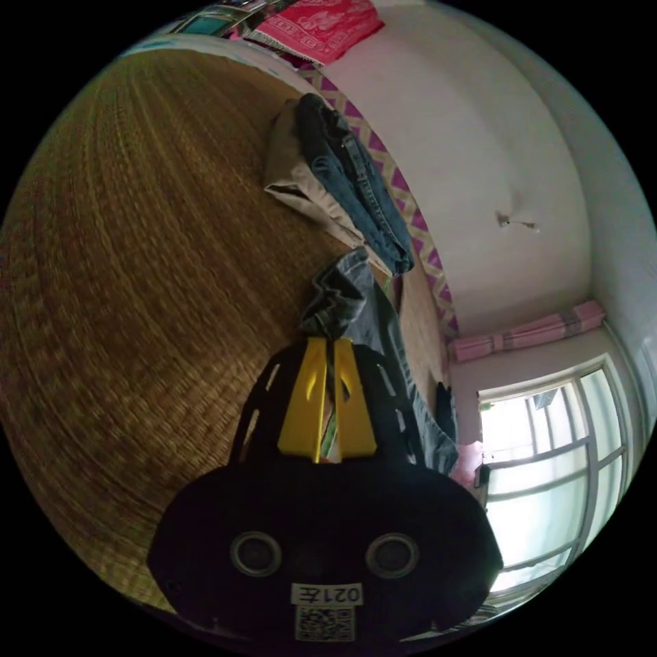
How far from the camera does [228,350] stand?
5.42 inches

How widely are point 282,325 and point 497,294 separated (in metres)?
2.713

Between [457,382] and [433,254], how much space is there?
1.544m

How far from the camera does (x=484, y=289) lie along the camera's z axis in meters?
1.889

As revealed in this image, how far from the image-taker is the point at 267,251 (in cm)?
18.9

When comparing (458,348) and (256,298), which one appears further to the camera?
(458,348)

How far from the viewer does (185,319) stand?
11.3 centimetres

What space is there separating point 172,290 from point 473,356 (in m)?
2.752

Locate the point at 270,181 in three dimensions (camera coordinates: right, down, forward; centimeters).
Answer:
(-7.3, -18.3, 18.2)

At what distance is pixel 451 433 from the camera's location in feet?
2.841

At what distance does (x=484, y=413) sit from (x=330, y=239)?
2469 millimetres

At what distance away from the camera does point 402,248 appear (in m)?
0.454

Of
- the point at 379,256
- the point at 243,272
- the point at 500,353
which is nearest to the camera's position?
the point at 243,272

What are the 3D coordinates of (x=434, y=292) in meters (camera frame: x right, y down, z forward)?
(1.268, -0.525, 2.175)

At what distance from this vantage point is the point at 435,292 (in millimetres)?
2167

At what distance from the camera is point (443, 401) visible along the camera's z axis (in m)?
0.939

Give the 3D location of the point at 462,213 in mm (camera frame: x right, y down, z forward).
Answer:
(1365, -1267, 1515)

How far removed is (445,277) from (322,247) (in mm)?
2272

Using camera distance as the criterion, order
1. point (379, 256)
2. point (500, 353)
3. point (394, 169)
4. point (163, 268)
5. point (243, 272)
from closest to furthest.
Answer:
point (163, 268) < point (243, 272) < point (379, 256) < point (394, 169) < point (500, 353)

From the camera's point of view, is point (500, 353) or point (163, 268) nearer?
point (163, 268)

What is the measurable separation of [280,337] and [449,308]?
259.4 centimetres

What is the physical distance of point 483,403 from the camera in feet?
5.678
